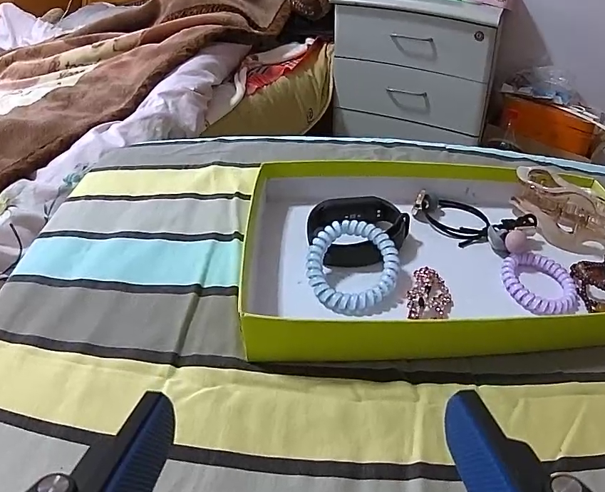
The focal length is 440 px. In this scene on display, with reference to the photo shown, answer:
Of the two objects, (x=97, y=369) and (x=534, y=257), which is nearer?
(x=97, y=369)

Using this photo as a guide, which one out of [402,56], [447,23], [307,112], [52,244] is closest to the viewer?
[52,244]

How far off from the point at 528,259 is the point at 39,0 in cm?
222.0

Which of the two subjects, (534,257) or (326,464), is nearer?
(326,464)

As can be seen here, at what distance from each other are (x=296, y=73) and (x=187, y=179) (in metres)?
0.736

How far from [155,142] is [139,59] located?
0.561 metres

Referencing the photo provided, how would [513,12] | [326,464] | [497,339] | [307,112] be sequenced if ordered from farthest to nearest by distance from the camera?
[513,12] > [307,112] > [497,339] > [326,464]

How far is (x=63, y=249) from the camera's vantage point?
0.289 meters

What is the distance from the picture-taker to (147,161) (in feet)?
1.292

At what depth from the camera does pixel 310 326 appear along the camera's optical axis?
0.194 m

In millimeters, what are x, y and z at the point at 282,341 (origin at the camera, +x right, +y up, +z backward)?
(-9, -44, -201)

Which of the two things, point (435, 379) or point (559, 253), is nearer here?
point (435, 379)

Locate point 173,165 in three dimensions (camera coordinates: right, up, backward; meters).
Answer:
(-0.118, 0.075, -0.385)

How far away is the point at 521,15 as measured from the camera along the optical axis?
112.0 centimetres

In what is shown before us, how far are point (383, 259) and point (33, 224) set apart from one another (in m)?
0.425

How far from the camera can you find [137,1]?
157.6cm

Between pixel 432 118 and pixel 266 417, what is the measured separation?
977 millimetres

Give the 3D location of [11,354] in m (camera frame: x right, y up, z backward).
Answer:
(-0.173, -0.061, -0.212)

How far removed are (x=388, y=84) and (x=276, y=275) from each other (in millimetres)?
889

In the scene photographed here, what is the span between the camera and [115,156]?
1.342ft

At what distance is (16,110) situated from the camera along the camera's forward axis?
0.729m

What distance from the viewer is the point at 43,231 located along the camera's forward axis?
31.2 centimetres

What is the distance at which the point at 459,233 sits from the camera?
0.949ft
